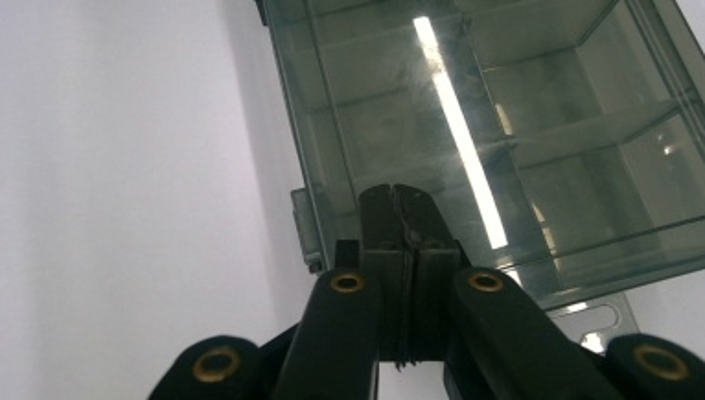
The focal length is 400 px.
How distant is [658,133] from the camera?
14.7cm

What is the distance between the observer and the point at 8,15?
196mm

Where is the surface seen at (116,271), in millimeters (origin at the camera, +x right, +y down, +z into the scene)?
(-97, 29, 164)

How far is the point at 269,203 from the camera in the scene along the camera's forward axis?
0.553 ft

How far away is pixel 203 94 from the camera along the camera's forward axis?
0.182m

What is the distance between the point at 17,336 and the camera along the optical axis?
160 mm

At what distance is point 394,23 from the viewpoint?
186 millimetres

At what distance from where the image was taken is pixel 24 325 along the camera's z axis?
161 millimetres

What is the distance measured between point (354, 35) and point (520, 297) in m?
0.152

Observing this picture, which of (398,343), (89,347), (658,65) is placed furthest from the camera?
(89,347)

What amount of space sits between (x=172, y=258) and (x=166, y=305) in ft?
0.060

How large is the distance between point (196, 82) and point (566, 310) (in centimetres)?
18.4

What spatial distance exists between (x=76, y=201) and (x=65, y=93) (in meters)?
0.054

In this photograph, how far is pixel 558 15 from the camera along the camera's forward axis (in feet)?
0.488

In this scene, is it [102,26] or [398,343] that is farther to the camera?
[102,26]

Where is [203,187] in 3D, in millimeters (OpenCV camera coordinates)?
(-64, -6, 171)

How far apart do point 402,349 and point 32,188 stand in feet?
0.588

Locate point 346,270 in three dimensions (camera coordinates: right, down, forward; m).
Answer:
(-0.001, 0.013, 0.077)

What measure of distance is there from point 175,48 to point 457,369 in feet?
0.607

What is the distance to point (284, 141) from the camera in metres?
0.175

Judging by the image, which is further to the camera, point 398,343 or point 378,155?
point 378,155

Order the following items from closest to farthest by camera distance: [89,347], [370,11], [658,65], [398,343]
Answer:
1. [398,343]
2. [658,65]
3. [89,347]
4. [370,11]

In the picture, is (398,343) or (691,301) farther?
(691,301)
